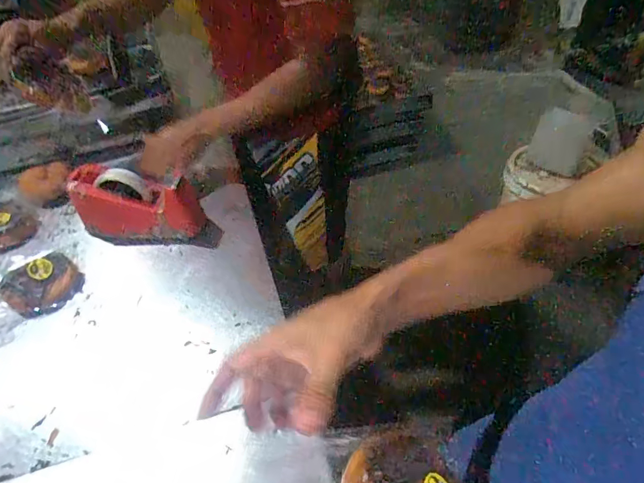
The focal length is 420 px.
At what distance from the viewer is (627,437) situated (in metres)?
0.306

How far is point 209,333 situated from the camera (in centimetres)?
60.7

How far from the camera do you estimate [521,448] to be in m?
0.330

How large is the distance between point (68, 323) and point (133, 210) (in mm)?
194

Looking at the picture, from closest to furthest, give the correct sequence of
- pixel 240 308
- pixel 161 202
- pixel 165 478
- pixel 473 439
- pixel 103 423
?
1. pixel 473 439
2. pixel 165 478
3. pixel 103 423
4. pixel 240 308
5. pixel 161 202

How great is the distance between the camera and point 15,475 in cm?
48.3

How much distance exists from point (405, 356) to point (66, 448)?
1.406 ft

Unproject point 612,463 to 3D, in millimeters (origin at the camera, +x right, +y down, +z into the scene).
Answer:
(209, 160, 304)

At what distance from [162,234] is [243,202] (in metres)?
0.148

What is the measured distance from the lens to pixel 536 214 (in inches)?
14.12

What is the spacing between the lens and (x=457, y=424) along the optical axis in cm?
34.7

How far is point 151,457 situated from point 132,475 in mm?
26

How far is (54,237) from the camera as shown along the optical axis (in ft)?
2.388

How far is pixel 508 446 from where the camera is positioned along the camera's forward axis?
13.06 inches

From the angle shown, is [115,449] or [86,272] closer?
[115,449]

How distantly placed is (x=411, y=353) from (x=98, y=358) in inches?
17.80

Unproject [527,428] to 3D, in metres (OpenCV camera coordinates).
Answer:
(0.162, 0.147, 0.333)

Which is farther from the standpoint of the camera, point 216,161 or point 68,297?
point 216,161

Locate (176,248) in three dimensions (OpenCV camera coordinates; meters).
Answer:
(-0.236, 0.012, 0.686)

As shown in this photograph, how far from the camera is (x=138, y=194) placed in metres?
0.680

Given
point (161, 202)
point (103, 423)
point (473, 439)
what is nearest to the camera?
point (473, 439)

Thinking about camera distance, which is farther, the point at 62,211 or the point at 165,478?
the point at 62,211

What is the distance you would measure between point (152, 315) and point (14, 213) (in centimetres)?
33.6
